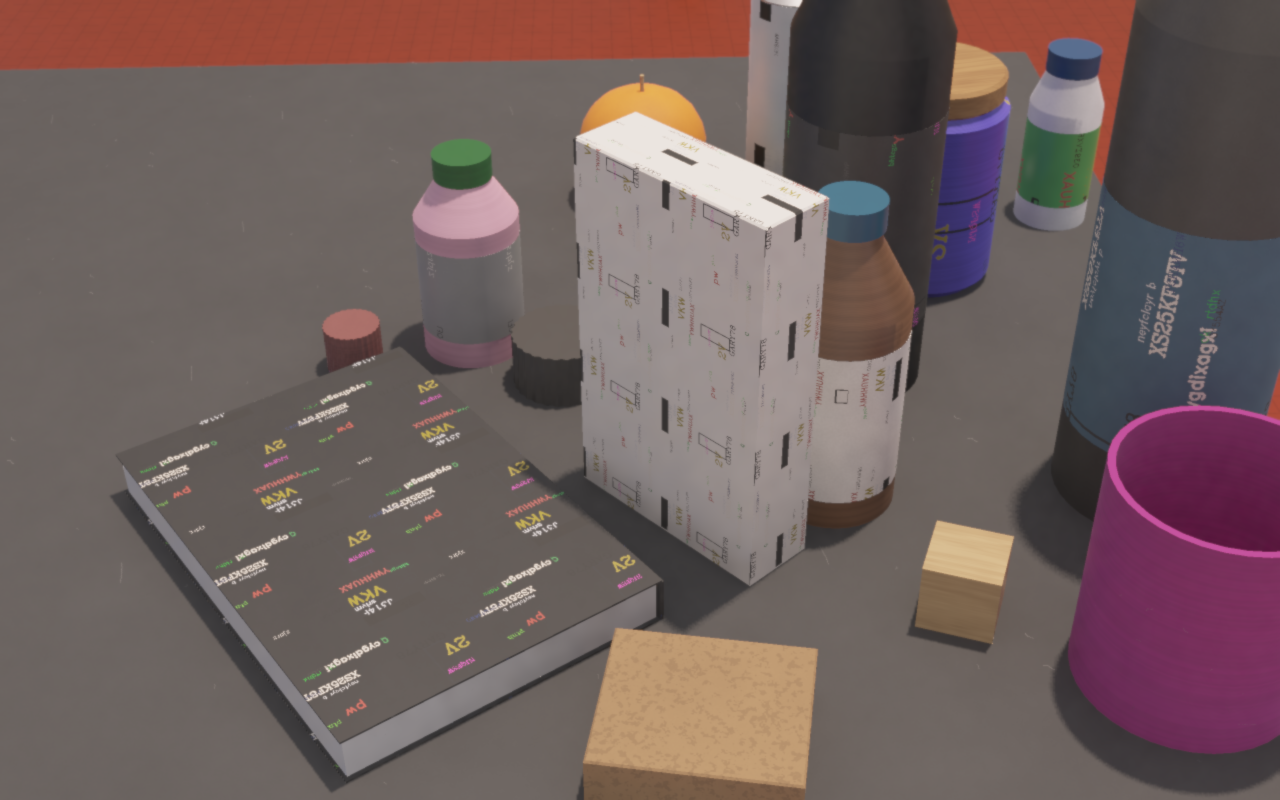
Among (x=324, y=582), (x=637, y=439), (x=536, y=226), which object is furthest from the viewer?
(x=536, y=226)

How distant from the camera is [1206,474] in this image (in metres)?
0.646

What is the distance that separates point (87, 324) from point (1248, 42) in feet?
1.986

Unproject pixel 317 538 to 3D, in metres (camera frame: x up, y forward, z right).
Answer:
(-0.060, 0.687, -0.139)

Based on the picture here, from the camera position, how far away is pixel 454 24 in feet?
10.780

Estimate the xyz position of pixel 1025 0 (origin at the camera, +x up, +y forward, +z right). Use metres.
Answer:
(0.848, 3.376, 0.818)

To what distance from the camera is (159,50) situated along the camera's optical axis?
125.37 inches

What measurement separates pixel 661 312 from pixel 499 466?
12.1 centimetres

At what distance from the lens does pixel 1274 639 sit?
58.1 cm

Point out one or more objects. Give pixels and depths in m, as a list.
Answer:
- box [700, 720]: 0.598 m
- bottle [468, 258]: 0.795 m

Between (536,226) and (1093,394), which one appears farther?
(536,226)

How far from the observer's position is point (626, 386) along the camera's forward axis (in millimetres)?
700

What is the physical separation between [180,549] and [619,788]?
240mm

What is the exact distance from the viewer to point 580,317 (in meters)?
0.704

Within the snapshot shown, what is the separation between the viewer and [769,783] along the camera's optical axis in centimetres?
57.3

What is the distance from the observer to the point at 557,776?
0.607 meters

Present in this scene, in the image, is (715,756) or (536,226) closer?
(715,756)

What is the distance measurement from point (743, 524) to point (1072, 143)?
14.67 inches
